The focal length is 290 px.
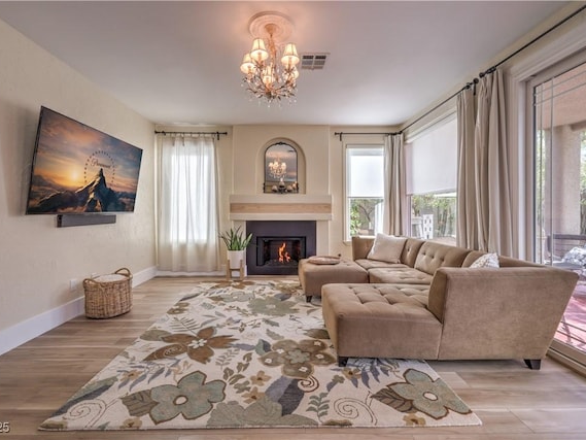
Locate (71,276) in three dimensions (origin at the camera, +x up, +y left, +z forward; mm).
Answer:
(-622, 2432, 3043)

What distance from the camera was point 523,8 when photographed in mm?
2292

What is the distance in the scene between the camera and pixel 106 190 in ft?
11.2

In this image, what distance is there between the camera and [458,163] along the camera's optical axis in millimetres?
3480

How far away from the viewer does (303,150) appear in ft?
17.4

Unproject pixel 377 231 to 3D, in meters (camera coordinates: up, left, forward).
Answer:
(-0.22, -1.61, 5.54)

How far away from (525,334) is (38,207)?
4.07 m

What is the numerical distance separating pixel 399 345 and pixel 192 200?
425 cm

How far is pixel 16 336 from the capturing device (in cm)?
237

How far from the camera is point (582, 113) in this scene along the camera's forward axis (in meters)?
2.29

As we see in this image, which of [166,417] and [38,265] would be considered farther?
[38,265]

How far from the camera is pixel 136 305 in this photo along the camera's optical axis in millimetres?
3491

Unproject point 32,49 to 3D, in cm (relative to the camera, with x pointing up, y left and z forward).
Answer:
(157, 241, 254)

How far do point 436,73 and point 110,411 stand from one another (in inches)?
166

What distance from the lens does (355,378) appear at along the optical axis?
197 cm

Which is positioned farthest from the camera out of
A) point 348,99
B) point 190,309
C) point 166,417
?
point 348,99

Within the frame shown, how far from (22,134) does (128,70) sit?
4.10ft

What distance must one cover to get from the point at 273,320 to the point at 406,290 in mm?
1346

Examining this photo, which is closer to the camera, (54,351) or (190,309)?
(54,351)

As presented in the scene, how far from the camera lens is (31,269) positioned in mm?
2543

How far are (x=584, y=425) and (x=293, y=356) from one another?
1.71m

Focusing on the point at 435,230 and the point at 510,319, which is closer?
the point at 510,319

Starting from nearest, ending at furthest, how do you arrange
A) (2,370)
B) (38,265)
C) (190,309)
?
(2,370)
(38,265)
(190,309)
